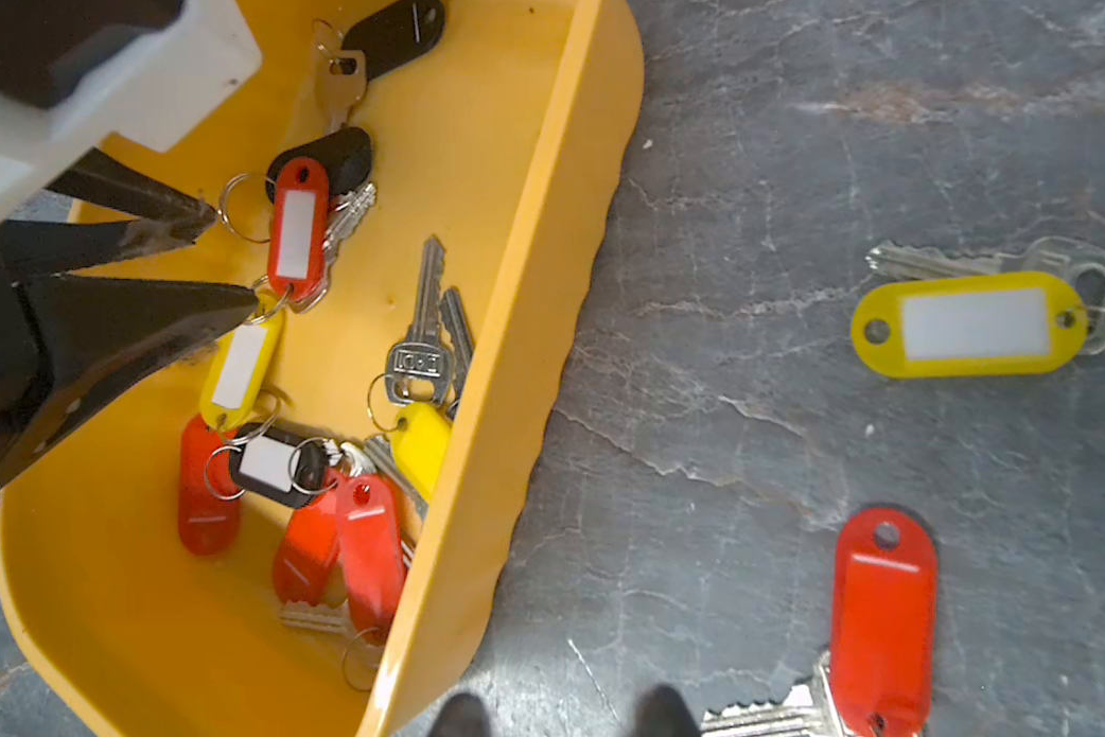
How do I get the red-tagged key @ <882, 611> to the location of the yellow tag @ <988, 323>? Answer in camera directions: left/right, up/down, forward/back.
2.5 cm right, 6.3 cm up and 0.1 cm back
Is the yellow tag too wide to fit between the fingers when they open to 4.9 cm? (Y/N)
N
